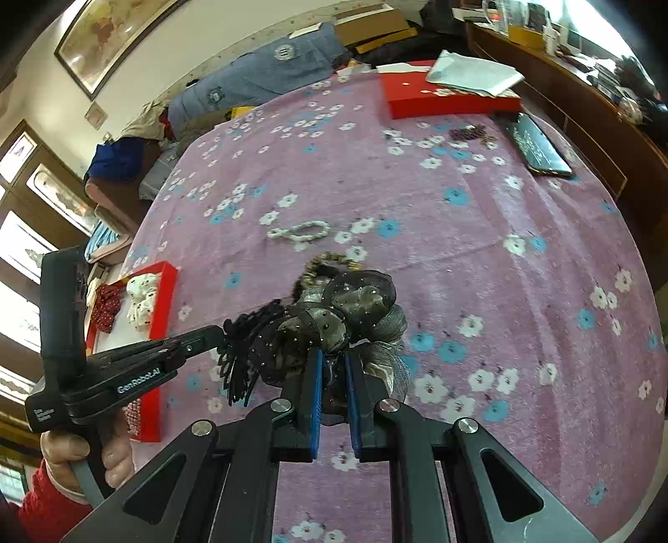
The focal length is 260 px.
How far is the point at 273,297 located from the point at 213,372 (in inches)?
4.22

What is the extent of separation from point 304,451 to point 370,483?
147 mm

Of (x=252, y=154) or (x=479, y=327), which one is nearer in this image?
(x=479, y=327)

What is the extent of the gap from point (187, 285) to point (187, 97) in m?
1.876

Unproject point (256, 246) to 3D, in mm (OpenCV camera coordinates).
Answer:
(-91, -52, 307)

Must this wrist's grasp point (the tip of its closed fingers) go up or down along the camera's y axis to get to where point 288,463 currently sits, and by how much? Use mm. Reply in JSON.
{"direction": "down", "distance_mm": 115}

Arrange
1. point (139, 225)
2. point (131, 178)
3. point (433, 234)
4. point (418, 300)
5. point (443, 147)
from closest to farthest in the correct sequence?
point (418, 300) < point (433, 234) < point (443, 147) < point (131, 178) < point (139, 225)

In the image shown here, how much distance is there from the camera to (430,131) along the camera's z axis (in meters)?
0.301

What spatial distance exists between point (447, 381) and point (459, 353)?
2.4cm

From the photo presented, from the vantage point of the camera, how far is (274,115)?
49.7 centimetres

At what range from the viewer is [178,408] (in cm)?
24.4

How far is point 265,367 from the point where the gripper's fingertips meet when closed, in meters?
0.036

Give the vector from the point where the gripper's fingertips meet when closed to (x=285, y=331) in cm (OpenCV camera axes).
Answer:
(-2.4, -1.5, -0.1)

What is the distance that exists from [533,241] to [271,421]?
0.265 metres

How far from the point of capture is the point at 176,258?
36.5 centimetres

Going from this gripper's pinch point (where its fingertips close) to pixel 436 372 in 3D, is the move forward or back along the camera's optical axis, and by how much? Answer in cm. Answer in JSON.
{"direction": "forward", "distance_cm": 5.3}

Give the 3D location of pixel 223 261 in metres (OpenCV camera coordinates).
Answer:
(-0.140, -0.036, 0.318)

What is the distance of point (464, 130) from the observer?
0.274m

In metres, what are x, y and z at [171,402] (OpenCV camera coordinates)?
(-0.195, 0.140, 0.250)

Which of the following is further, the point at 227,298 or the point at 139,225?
the point at 139,225

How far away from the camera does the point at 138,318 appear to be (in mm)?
290

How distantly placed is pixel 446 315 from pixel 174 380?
31.2 cm

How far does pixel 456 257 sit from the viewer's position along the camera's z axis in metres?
0.215

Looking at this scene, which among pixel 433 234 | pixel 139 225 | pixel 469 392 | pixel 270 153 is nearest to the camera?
pixel 469 392

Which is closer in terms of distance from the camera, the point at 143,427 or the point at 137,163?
the point at 143,427

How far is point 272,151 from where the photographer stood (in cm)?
40.6

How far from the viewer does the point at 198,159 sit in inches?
21.05
